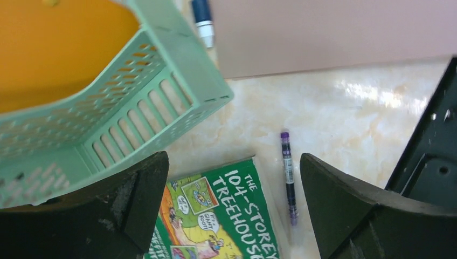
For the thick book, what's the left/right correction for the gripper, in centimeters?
Left: 2.3 centimetres.
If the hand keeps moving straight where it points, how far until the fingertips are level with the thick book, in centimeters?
About 1.2 centimetres.
